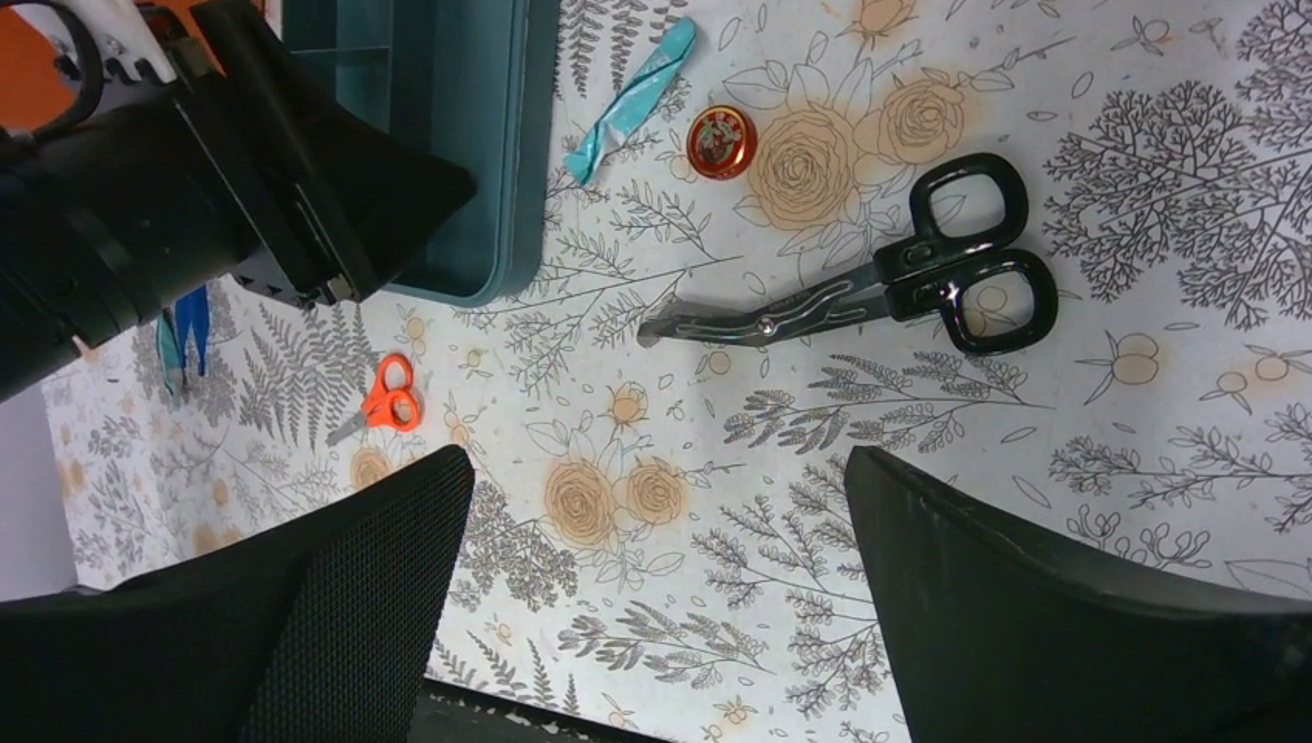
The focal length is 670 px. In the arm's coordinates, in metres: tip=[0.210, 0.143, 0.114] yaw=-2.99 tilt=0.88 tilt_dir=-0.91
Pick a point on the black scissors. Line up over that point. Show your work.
Black scissors: pixel (932, 263)
Where the gripper would land: (817, 394)
Error right in the image ≈ 0.038 m
Error up in the image ≈ 0.046 m
Image right, in the arm's axes = (cos(yaw), sin(yaw)) = (cos(-2.99), sin(-2.99)) = (-0.989, -0.151)
Image up, in the arm's axes = (-sin(yaw), cos(yaw)) = (0.151, -0.989)
Move = error right * image right + error up * image up = 0.038 * (-0.989, -0.151) + 0.046 * (0.151, -0.989) = (-0.031, -0.051) m
Goal = tip + move = (0.210, 0.143) + (-0.031, -0.051) = (0.179, 0.092) m
Length of the move = sqrt((-0.031)^2 + (-0.051)^2) = 0.060 m
Lined up to begin with (within 0.02 m)? 0.060 >= 0.02, so no
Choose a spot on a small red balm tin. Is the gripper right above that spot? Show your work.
Small red balm tin: pixel (721, 135)
Where the gripper would land: (817, 394)
Error right in the image ≈ -0.034 m
Error up in the image ≈ 0.093 m
Image right, in the arm's axes = (cos(yaw), sin(yaw)) = (cos(-2.99), sin(-2.99)) = (-0.989, -0.151)
Image up, in the arm's axes = (-sin(yaw), cos(yaw)) = (0.151, -0.989)
Move = error right * image right + error up * image up = -0.034 * (-0.989, -0.151) + 0.093 * (0.151, -0.989) = (0.048, -0.087) m
Goal = tip + move = (0.210, 0.143) + (0.048, -0.087) = (0.258, 0.056) m
Length of the move = sqrt(0.048^2 + (-0.087)^2) = 0.099 m
Lined up (within 0.02 m)? 0.099 >= 0.02, so no
